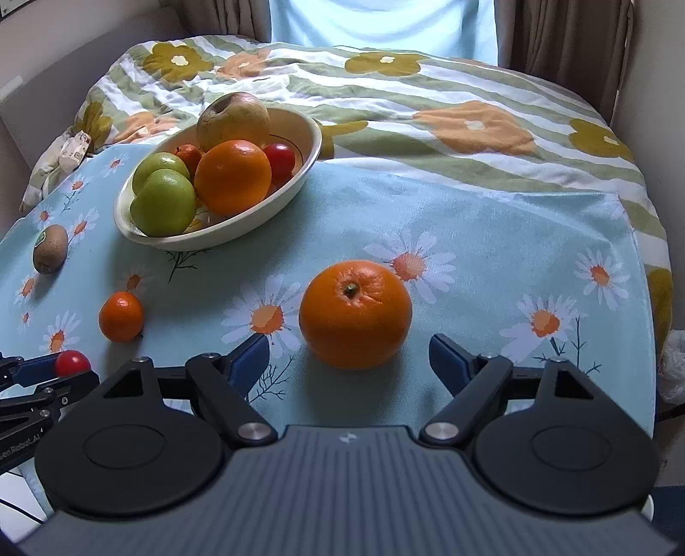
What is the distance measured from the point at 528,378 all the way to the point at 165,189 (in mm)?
227

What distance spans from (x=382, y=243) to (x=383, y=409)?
0.365ft

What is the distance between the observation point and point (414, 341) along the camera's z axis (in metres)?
0.174

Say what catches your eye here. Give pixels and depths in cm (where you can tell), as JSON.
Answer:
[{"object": "flowered duvet", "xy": [428, 94], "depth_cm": 74.8}, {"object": "white bag", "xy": [674, 372]}, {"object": "large orange", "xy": [355, 313], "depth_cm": 14.0}, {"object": "bowl", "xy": [300, 141], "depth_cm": 27.6}]

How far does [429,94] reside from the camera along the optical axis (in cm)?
75.0

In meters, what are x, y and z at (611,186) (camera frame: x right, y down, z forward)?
(0.520, -0.151, 0.451)

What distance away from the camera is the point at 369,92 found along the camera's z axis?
2.534 feet

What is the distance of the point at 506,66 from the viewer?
3.350ft

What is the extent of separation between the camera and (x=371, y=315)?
0.459ft

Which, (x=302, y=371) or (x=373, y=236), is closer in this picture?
(x=302, y=371)

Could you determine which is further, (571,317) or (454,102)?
(454,102)

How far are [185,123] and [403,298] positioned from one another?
97.3 cm

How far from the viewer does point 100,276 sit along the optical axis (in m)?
0.225

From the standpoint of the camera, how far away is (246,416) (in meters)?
0.062

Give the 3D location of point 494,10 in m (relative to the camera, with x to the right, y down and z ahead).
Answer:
(0.590, -1.014, 0.866)

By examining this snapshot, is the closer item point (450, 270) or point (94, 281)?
point (450, 270)

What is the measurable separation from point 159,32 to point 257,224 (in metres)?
1.694

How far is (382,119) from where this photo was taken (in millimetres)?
682
